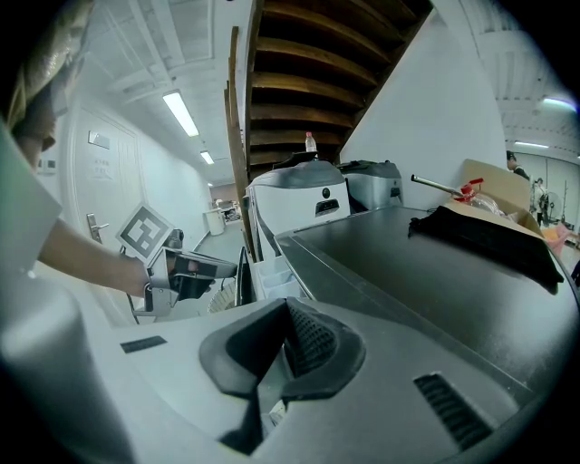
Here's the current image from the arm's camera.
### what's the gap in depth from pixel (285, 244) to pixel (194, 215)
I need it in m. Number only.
2.593

